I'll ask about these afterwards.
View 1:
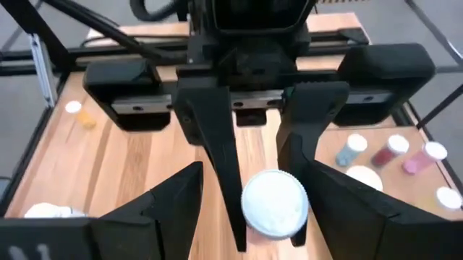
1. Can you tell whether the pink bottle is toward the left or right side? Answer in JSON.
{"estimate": "right"}
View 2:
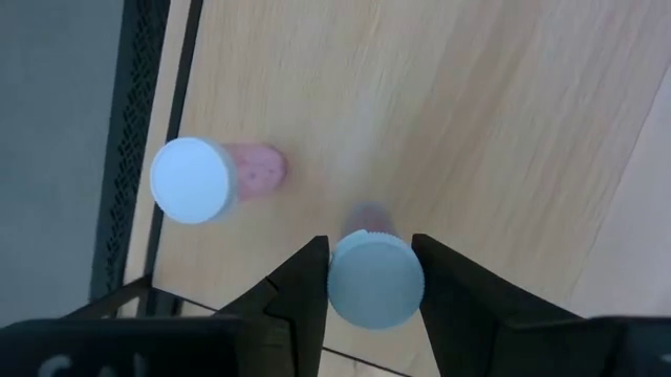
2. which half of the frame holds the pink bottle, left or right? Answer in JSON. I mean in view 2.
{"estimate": "left"}
